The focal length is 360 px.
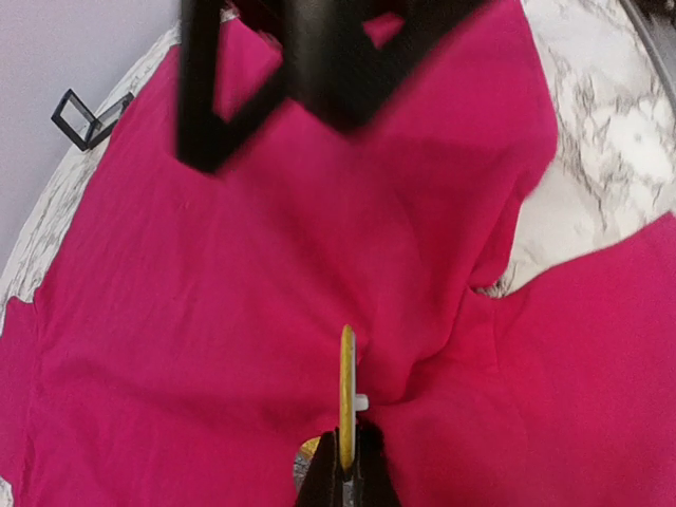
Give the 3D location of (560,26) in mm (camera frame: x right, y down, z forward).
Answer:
(176, -190, 210)

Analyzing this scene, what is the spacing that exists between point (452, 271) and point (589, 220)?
0.076 m

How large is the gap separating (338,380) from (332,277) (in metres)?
0.050

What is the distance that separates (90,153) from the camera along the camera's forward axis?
370 mm

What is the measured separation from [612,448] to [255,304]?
180 mm

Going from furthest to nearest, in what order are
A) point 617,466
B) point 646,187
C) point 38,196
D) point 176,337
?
point 38,196 > point 176,337 > point 646,187 > point 617,466

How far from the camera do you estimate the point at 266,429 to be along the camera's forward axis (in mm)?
149

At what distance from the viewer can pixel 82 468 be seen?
16.7cm

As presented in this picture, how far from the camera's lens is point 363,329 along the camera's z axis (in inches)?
6.17

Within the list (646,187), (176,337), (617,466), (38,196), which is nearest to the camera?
(617,466)

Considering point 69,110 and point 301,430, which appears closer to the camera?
point 301,430

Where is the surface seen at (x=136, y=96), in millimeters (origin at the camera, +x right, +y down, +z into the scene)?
(-269, -212, 375)

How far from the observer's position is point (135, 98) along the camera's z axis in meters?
0.371

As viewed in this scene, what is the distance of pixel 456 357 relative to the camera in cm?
13.8

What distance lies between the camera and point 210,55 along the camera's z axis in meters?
0.076

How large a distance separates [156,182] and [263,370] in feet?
0.642

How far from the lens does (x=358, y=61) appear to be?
5.1cm

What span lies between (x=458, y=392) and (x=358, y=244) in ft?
0.280

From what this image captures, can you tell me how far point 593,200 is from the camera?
148 mm

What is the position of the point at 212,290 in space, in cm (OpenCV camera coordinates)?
(-7.5, 1.7, 19.4)

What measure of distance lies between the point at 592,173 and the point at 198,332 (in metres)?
0.232

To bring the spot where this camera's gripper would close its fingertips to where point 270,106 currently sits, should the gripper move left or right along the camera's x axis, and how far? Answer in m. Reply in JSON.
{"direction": "left", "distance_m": 0.022}

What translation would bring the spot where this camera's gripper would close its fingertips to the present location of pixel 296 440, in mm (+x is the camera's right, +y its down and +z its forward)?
(-22, 27, 50)

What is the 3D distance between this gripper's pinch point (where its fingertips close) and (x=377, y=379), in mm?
52

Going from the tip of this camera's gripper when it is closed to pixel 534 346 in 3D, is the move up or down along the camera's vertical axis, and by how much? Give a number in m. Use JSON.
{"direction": "up", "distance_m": 0.018}

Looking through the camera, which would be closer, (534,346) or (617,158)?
(534,346)
